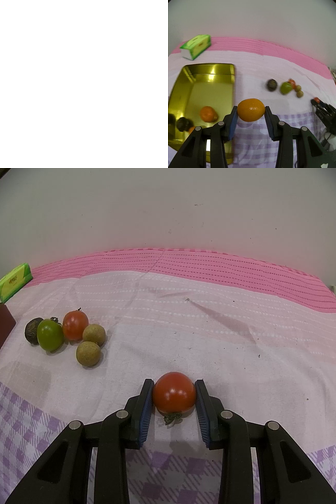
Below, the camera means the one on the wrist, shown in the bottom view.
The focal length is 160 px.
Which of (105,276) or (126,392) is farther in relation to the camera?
(105,276)

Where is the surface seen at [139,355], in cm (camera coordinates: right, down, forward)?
(-2.5, 1.8, 14.2)

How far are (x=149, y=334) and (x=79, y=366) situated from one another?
0.078m

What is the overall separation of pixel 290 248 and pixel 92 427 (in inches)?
19.04

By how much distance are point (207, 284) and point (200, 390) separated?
178mm

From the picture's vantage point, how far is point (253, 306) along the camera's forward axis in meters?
0.195

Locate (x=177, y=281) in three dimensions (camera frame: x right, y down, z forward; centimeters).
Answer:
(1.5, -8.2, 23.1)

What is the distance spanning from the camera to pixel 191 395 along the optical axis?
0.100 meters

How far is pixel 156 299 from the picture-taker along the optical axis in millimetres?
198

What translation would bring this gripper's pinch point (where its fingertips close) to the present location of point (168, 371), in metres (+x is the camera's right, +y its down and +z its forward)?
(-0.005, -0.013, 0.005)

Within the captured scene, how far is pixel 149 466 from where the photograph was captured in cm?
8.0

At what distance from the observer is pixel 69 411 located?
10.5 cm

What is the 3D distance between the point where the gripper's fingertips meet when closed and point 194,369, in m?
0.023

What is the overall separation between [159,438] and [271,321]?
0.187m

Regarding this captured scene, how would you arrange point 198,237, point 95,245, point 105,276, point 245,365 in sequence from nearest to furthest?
point 245,365, point 105,276, point 198,237, point 95,245

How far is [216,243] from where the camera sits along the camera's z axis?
1.043 ft

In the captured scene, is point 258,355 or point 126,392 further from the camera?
point 258,355

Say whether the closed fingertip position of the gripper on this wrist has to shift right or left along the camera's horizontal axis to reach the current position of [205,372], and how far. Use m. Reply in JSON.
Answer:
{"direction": "right", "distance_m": 0.027}

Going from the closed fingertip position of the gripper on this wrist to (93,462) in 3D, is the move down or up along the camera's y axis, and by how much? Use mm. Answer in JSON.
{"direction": "down", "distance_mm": 46}

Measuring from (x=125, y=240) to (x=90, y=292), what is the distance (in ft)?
0.688

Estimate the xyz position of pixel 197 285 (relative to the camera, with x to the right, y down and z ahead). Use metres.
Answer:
(0.044, -0.076, 0.227)

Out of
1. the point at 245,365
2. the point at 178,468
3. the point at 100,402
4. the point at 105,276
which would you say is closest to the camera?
the point at 178,468

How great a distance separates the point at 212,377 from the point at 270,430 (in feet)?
0.239

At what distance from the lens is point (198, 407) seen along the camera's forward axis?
0.303 ft

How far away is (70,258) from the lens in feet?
1.240

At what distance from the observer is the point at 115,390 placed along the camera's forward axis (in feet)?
0.392

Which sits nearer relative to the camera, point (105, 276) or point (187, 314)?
point (187, 314)
